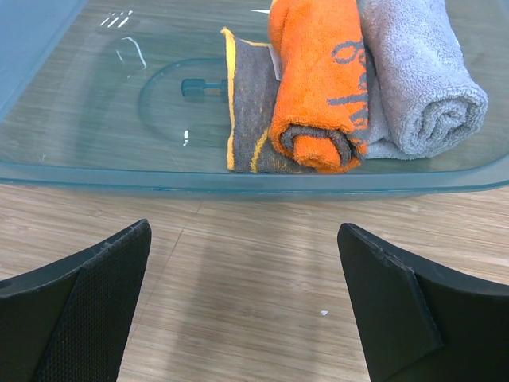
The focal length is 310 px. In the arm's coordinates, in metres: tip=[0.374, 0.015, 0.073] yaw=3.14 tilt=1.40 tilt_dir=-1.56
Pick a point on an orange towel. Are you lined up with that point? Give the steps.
Orange towel: at (319, 126)
Going straight down, the gripper lands at: (252, 266)
Gap right in the picture ~ 0.041 m
Gap up in the picture ~ 0.063 m
Picture right, in the arm's axes = (cos(yaw), sin(yaw)) = (cos(3.14), sin(3.14)) = (-1.000, 0.002)
Picture up, in the arm's axes = (-sin(yaw), cos(yaw)) = (-0.002, -1.000)
Move = gap right * picture right + gap up * picture up = 0.041 * (-1.000, 0.002) + 0.063 * (-0.002, -1.000) = (-0.041, -0.063) m
Target = tip + move = (0.374, 0.015) + (-0.041, -0.063) = (0.333, -0.048) m
Length of the move = sqrt((-0.041)**2 + (-0.063)**2) = 0.075 m
Lined up (within 0.02 m)? 0.075 >= 0.02, so no
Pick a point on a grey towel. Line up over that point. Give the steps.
Grey towel: at (428, 105)
Going straight down, the gripper lands at: (252, 266)
Gap right in the picture ~ 0.109 m
Gap up in the picture ~ 0.080 m
Picture right, in the arm's axes = (cos(yaw), sin(yaw)) = (cos(3.14), sin(3.14)) = (-1.000, 0.002)
Picture up, in the arm's axes = (-sin(yaw), cos(yaw)) = (-0.002, -1.000)
Move = gap right * picture right + gap up * picture up = 0.109 * (-1.000, 0.002) + 0.080 * (-0.002, -1.000) = (-0.109, -0.080) m
Target = tip + move = (0.374, 0.015) + (-0.109, -0.080) = (0.265, -0.065) m
Length of the move = sqrt((-0.109)**2 + (-0.080)**2) = 0.135 m
Lined up to begin with (within 0.02 m)? 0.135 >= 0.02, so no
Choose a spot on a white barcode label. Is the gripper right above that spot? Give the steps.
White barcode label: at (274, 59)
Going straight down, the gripper lands at: (252, 266)
Gap right in the picture ~ 0.019 m
Gap up in the picture ~ 0.140 m
Picture right, in the arm's axes = (cos(yaw), sin(yaw)) = (cos(3.14), sin(3.14)) = (-1.000, 0.002)
Picture up, in the arm's axes = (-sin(yaw), cos(yaw)) = (-0.002, -1.000)
Move = gap right * picture right + gap up * picture up = 0.019 * (-1.000, 0.002) + 0.140 * (-0.002, -1.000) = (-0.019, -0.140) m
Target = tip + move = (0.374, 0.015) + (-0.019, -0.140) = (0.355, -0.125) m
Length of the move = sqrt((-0.019)**2 + (-0.140)**2) = 0.141 m
Lined up (within 0.02 m)? 0.141 >= 0.02, so no
